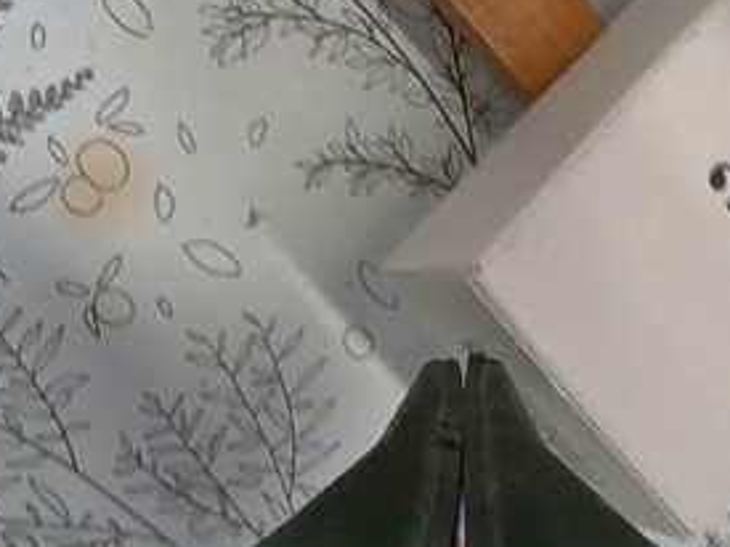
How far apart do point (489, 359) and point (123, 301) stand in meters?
0.07

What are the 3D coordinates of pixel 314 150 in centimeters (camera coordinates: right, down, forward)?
(-0.9, -2.3, 19.5)

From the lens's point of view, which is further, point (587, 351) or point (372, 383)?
point (372, 383)

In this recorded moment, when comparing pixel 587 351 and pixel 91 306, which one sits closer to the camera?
pixel 587 351

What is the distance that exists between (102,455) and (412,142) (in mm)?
80

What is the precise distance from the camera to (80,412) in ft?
0.60

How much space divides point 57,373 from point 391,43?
0.09 metres

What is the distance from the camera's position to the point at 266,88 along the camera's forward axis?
19.2cm

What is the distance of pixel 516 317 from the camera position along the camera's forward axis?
0.15 meters

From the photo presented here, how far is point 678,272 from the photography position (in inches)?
6.11

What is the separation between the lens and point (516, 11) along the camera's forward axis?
0.597 ft

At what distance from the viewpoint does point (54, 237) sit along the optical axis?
18.0cm

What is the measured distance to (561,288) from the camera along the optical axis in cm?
14.8

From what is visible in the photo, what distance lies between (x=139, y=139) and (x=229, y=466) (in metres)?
0.06

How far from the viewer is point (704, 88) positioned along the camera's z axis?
0.16m

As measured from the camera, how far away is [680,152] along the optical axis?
0.15 meters

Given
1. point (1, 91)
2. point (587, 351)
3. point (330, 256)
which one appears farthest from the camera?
point (330, 256)

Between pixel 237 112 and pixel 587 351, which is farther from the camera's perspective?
pixel 237 112

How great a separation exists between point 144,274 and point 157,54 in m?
0.04

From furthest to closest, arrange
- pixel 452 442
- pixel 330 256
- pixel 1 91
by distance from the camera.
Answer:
pixel 330 256 → pixel 1 91 → pixel 452 442

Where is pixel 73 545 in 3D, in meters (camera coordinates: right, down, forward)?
(-0.049, 0.046, 0.183)

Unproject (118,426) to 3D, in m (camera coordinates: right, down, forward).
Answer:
(-0.042, 0.026, 0.185)

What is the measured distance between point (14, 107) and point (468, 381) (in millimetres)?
92
